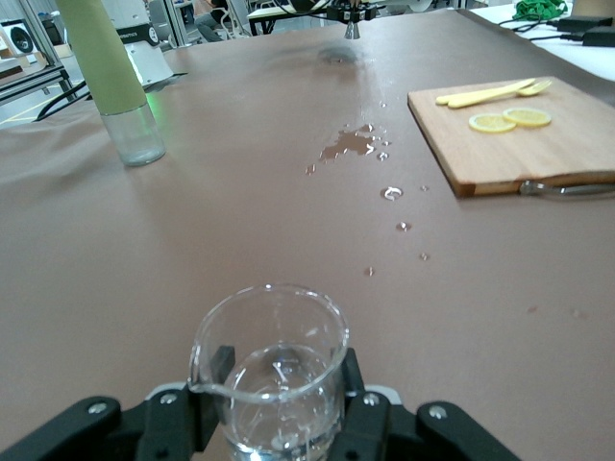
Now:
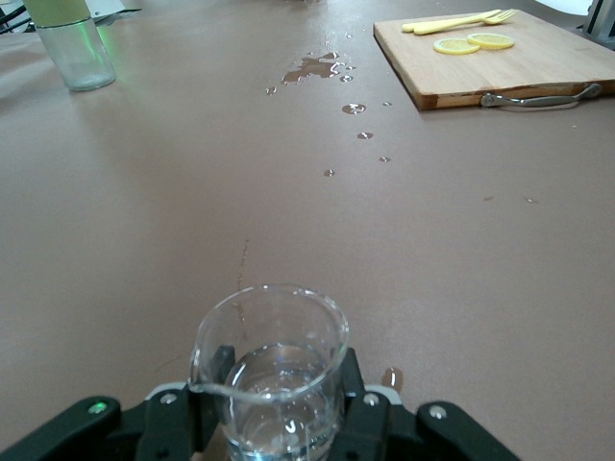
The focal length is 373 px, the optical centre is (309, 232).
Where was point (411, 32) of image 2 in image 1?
[446, 105]
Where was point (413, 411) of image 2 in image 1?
on the gripper
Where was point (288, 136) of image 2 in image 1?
[327, 225]
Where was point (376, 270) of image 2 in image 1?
[417, 393]
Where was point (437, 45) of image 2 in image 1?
[472, 122]
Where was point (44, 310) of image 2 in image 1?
hidden
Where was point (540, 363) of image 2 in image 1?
out of view
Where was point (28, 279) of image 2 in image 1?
[87, 382]
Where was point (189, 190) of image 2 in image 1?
[234, 285]
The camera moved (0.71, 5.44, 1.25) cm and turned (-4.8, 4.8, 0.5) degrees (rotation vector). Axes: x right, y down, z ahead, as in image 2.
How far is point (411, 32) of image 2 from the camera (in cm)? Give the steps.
In image 1: (446, 105)
Lens distortion: small
Corrected for the turn = (446, 105) rotated by (4.8, -4.8, -0.5) degrees = (414, 72)
Shift in y = 72 - 32 = 40 px
Pixels from centre = 72 - 232 = -160 px
Depth = (focal length * move down - pixels from centre * move ahead) / shift = (373 * 5.44 - (-160) * 1.25) / 40 = (2029.12 - (-200)) / 40 = 2229.12 / 40 = 55.7 cm
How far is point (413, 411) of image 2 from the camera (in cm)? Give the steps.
In image 1: it moves with the camera, so can't triangulate
Depth ~ 15.8 cm
